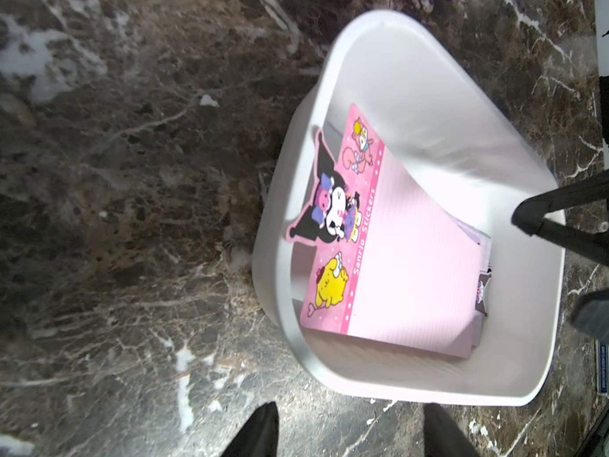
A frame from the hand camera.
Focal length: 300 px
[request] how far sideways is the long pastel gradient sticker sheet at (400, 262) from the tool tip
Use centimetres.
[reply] Approximately 4.1 cm to the right.
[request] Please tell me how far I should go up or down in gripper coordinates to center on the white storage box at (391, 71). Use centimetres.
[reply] The TCP, moving up or down in the gripper frame to center on the white storage box at (391, 71), needs to go 9.6 cm up.
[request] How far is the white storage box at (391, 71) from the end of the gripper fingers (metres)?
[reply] About 0.159 m from the white storage box at (391, 71).
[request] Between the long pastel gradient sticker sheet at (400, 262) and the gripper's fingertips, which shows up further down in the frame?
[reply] The gripper's fingertips are further down in the frame.
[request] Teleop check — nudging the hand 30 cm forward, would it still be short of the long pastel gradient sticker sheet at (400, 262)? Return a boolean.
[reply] false
